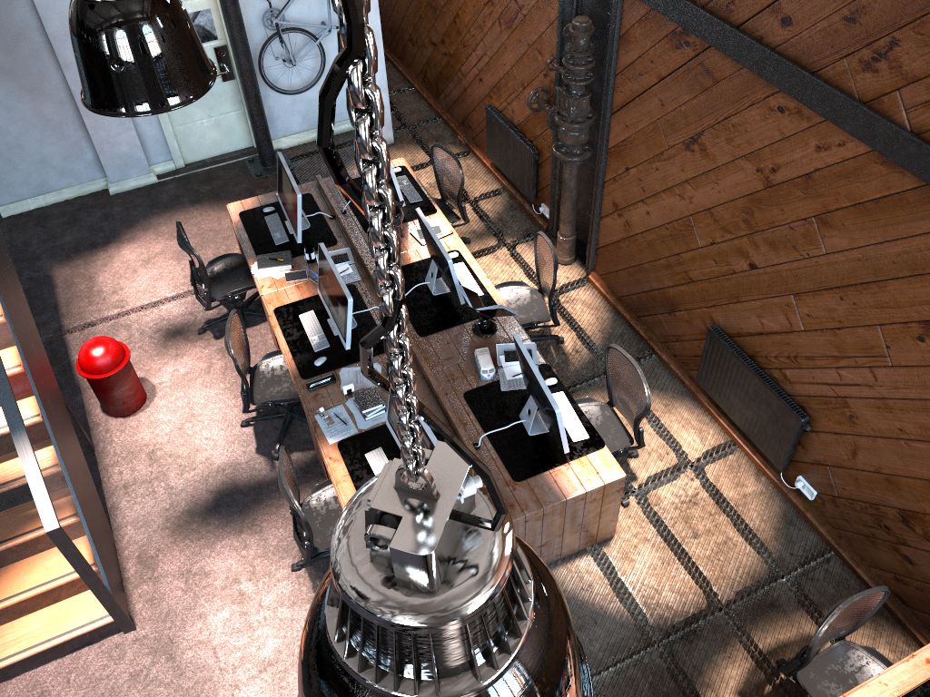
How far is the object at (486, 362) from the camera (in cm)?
584.3
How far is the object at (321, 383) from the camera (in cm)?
581.7
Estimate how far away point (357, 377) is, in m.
5.850
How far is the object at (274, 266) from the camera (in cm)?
672.8
